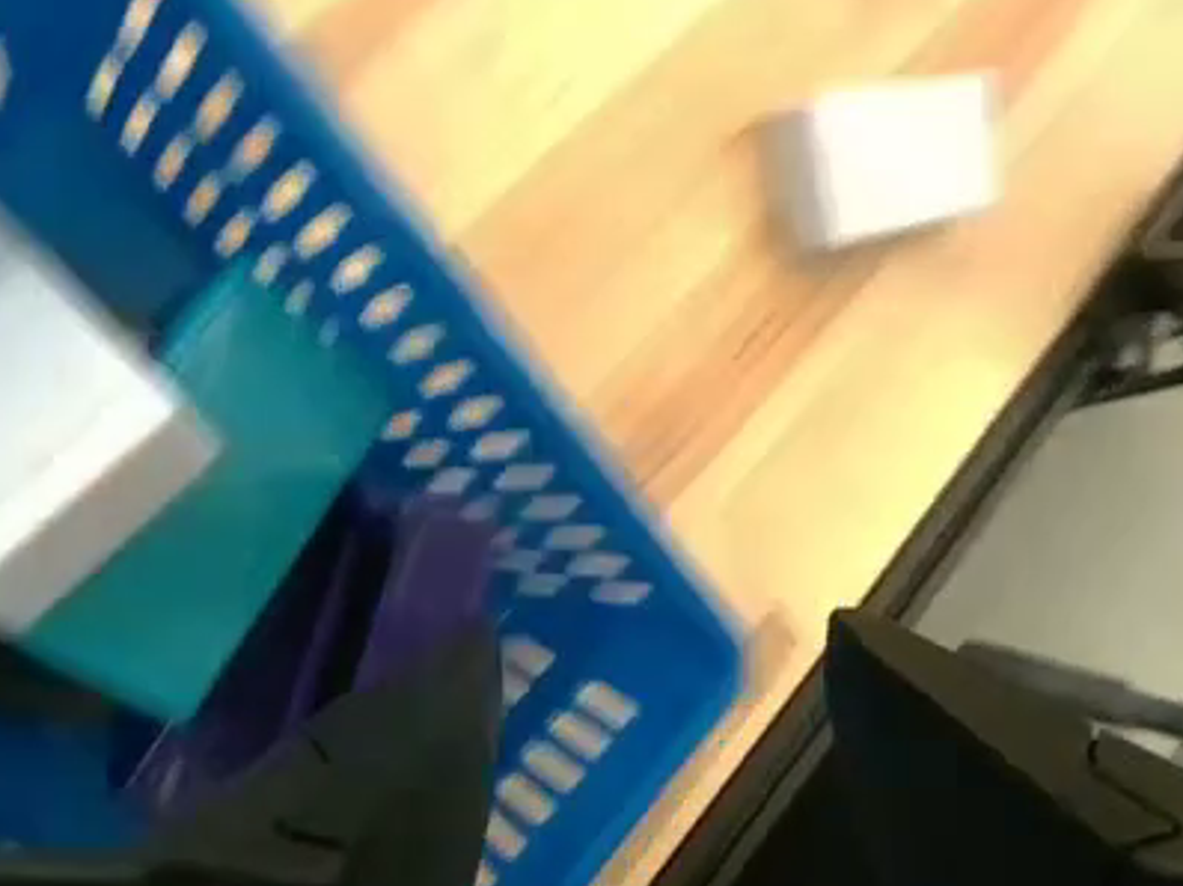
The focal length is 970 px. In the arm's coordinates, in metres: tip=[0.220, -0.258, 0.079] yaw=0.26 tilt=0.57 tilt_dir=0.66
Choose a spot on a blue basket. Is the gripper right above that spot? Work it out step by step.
Blue basket: pixel (52, 52)
Going straight down, the gripper lands at: (434, 536)
Error right in the picture ≈ -0.055 m
Error up in the picture ≈ 0.077 m
Picture right, in the arm's axes = (cos(yaw), sin(yaw)) = (cos(0.26), sin(0.26)) = (0.966, 0.257)
Picture up, in the arm's axes = (-sin(yaw), cos(yaw)) = (-0.257, 0.966)
Move = error right × picture right + error up × picture up = -0.055 × (0.966, 0.257) + 0.077 × (-0.257, 0.966) = (-0.073, 0.060) m
New position = tip + move = (0.220, -0.258) + (-0.073, 0.060) = (0.147, -0.198) m
Distance to move = √((-0.073)² + 0.060²) = 0.094 m
Lined up (within 0.02 m)? 0.094 ≥ 0.02, so no
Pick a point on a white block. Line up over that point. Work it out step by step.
White block: pixel (4, 438)
Going straight down, the gripper lands at: (434, 536)
Error right in the picture ≈ -0.064 m
Error up in the picture ≈ 0.022 m
Picture right, in the arm's axes = (cos(yaw), sin(yaw)) = (cos(0.26), sin(0.26)) = (0.966, 0.257)
Picture up, in the arm's axes = (-sin(yaw), cos(yaw)) = (-0.257, 0.966)
Move = error right × picture right + error up × picture up = -0.064 × (0.966, 0.257) + 0.022 × (-0.257, 0.966) = (-0.067, 0.005) m
New position = tip + move = (0.220, -0.258) + (-0.067, 0.005) = (0.153, -0.253) m
Distance to move = √((-0.067)² + 0.005²) = 0.067 m
Lined up already (within 0.02 m)? 0.067 ≥ 0.02, so no
